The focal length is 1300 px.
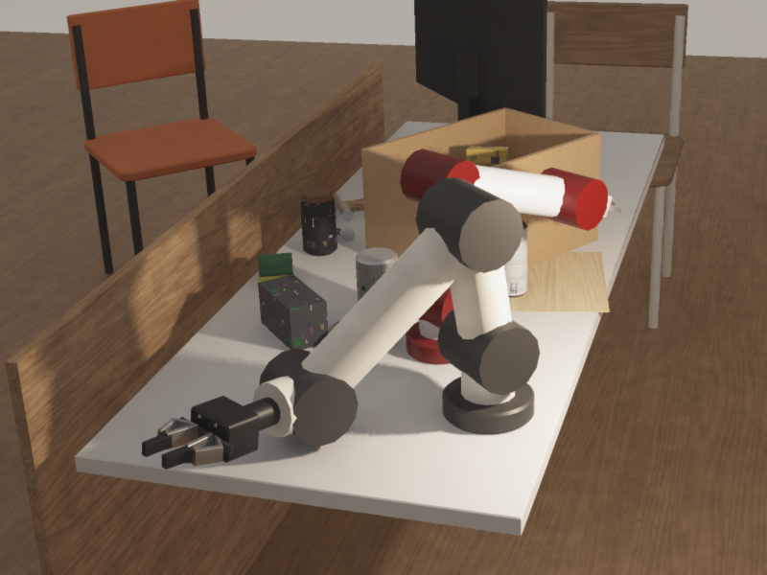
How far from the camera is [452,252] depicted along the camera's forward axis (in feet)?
5.862

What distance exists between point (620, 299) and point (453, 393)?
2088 mm

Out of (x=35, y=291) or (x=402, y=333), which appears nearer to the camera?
(x=402, y=333)

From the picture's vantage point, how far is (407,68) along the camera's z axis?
259.41 inches

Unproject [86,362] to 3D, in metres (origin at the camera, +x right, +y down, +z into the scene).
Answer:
(-0.464, 0.118, 2.033)

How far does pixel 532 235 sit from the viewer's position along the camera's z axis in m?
2.444

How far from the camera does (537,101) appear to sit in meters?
2.660

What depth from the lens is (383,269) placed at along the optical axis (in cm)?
223.8

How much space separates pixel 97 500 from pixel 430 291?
692 mm

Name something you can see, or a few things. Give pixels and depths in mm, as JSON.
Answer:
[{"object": "monitor", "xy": [483, 54], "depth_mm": 2837}, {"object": "jar", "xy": [318, 220], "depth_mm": 2521}]

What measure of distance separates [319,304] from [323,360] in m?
0.332

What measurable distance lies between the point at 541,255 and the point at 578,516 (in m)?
0.723

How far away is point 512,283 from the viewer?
7.627ft

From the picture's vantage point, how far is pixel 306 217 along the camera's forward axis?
8.287 ft

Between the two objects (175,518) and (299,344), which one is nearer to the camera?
(299,344)

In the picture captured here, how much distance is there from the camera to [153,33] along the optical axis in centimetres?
408.5

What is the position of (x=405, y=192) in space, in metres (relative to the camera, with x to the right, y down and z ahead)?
(0.034, -0.151, 2.057)

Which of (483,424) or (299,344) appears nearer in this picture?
(483,424)
